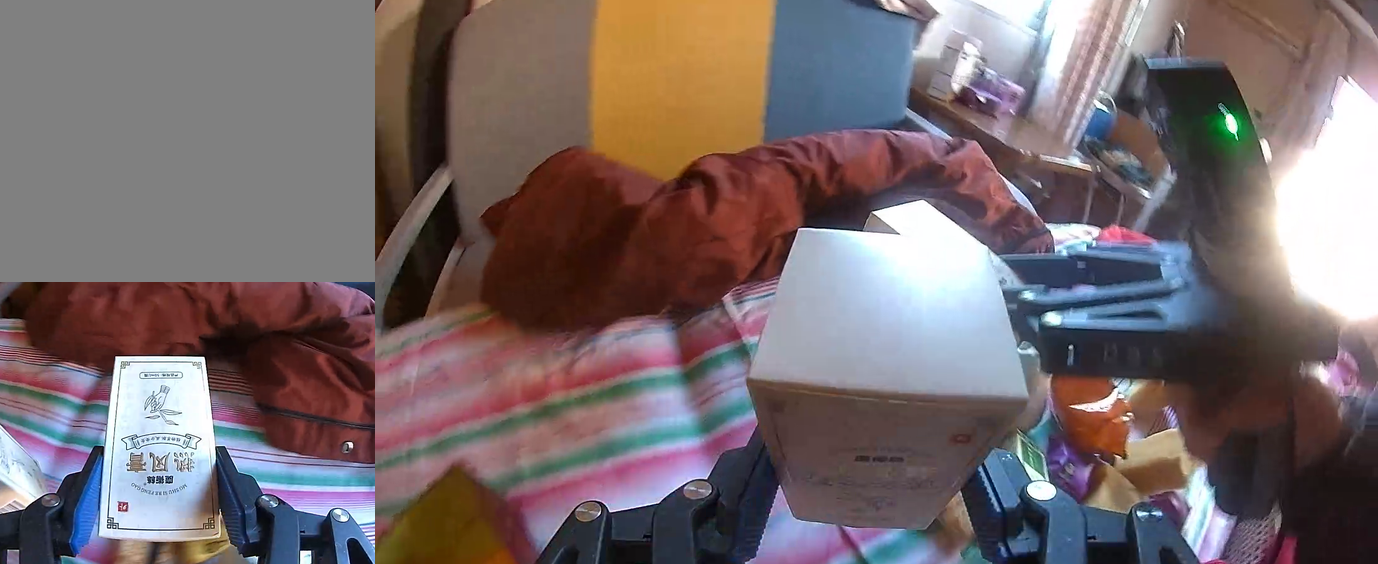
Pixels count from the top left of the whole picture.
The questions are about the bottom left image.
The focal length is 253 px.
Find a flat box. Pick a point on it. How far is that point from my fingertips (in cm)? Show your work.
Where the fingertips would meet: at (160, 454), depth ≈ 12.9 cm
Flat box: at (160, 451), depth ≈ 10.8 cm
Ahead = object depth − fingertip depth = 10.8 − 12.9 = -2.1 cm
Right of the fingertips ≈ 0.0 cm
Down from the fingertips ≈ -0.8 cm
Distance = √(ahead² + right² + down²) = √((-2.1)² + 0.0² + (-0.8)²) = 2.2 cm
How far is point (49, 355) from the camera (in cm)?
35.9
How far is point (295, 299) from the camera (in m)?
0.231
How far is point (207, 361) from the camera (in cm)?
31.9
